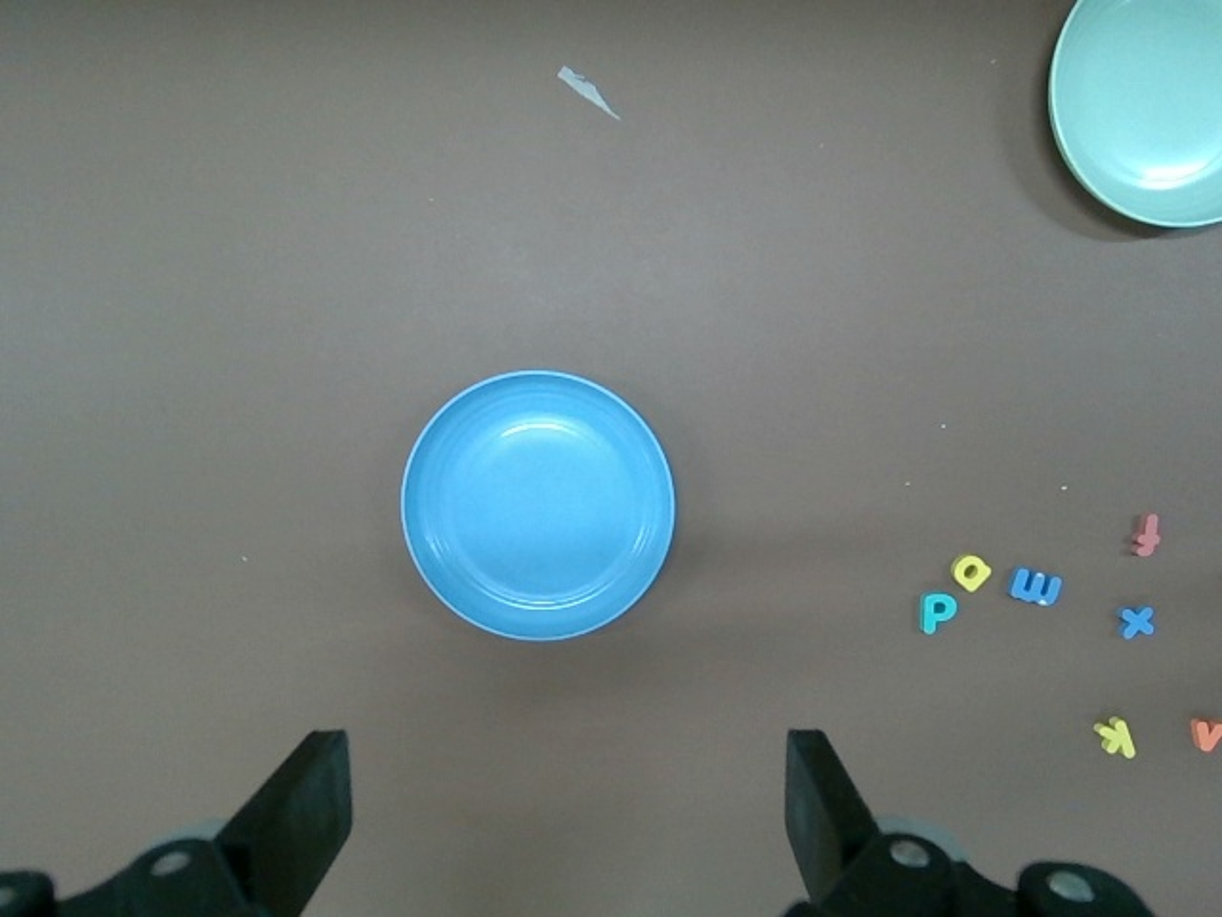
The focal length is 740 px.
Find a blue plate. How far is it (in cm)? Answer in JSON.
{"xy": [537, 478], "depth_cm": 55.1}
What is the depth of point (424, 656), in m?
0.57
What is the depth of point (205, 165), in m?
0.53
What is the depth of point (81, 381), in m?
0.55
